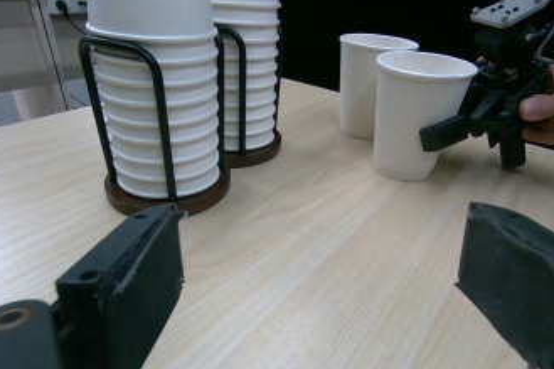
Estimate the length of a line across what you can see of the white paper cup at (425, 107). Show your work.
True size ≈ 13.1 cm
Endpoints: (424, 179), (427, 53)
Size in the image = √((427 − 424)² + (179 − 53)²) = 126 px
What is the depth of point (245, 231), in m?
0.281
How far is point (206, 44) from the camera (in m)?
0.253
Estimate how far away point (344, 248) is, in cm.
27.3
